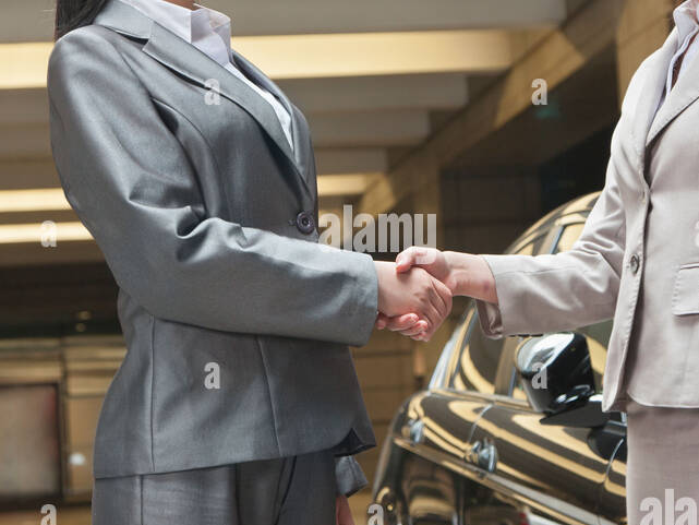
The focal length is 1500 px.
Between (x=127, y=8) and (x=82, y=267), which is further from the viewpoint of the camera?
(x=82, y=267)

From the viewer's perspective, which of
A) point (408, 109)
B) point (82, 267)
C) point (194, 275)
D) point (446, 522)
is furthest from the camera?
point (82, 267)

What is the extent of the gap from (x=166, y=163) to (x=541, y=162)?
1464 cm

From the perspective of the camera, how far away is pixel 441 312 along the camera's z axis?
224cm

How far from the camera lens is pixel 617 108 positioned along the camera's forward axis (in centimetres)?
1286

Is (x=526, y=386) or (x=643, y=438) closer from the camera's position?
(x=643, y=438)

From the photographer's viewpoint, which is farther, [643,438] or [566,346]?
[566,346]

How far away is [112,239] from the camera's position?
1.99 m

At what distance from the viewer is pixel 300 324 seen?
6.58ft

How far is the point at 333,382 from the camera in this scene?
6.95 ft

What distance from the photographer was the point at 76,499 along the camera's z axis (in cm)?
2994

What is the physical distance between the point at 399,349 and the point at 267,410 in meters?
23.7

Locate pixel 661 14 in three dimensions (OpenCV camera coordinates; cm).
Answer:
(197, -156, 948)

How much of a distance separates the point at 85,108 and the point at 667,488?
0.93 metres

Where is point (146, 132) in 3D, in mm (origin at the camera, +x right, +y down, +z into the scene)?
(-270, -173, 2007)

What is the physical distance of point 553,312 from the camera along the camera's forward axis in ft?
8.07

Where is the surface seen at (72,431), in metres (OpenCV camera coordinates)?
(-5.55, 3.39, 30.15)

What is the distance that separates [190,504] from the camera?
1.97 meters

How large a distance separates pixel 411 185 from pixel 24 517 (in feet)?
33.0

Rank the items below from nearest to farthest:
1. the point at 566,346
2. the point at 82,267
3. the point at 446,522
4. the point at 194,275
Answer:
1. the point at 194,275
2. the point at 566,346
3. the point at 446,522
4. the point at 82,267

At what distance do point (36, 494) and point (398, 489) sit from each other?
27062 mm

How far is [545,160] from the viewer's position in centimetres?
1639

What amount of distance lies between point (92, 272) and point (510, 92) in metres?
15.9
